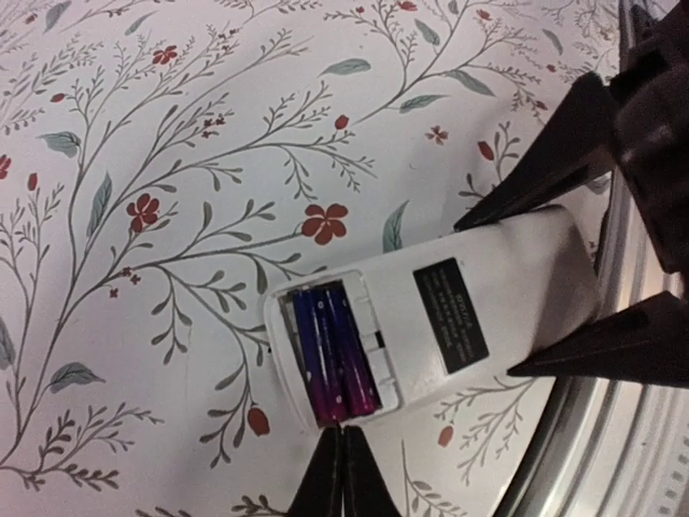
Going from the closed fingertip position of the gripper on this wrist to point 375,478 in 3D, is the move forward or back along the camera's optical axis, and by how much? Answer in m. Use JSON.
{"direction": "back", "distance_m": 0.027}

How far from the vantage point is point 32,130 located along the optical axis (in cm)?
13.4

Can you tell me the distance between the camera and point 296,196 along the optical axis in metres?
0.143

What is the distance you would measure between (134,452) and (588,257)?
19.4 cm

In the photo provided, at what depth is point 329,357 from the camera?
0.113 metres

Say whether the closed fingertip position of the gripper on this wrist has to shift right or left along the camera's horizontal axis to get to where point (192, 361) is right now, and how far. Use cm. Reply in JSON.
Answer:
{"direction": "left", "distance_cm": 5.4}

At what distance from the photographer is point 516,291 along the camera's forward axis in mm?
124

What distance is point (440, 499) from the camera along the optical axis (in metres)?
0.118

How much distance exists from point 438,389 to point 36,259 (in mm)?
168

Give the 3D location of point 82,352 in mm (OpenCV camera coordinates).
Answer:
(-99, 38, 114)

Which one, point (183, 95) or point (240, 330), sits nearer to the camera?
point (240, 330)

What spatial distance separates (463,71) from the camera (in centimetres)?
17.7

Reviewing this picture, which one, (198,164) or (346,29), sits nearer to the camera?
(198,164)

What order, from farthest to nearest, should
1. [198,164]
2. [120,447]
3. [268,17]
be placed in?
1. [268,17]
2. [198,164]
3. [120,447]

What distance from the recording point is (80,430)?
10.5cm

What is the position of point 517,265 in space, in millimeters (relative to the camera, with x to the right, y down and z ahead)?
(65, 4, 126)

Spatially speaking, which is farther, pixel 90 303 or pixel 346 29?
pixel 346 29

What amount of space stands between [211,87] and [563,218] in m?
0.166

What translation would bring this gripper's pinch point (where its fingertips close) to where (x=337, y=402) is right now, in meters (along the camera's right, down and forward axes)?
(-0.002, -0.005, 0.016)

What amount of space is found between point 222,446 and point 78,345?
6.8 cm

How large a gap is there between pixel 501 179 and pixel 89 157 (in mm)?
190

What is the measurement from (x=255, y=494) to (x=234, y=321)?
2.55 inches

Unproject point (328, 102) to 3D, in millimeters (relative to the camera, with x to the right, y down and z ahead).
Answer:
(-6, -69, 157)

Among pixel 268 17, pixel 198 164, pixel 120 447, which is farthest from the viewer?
pixel 268 17

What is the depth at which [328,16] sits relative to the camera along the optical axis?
175 mm

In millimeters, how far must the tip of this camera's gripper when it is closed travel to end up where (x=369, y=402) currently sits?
20

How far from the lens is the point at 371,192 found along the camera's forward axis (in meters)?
0.148
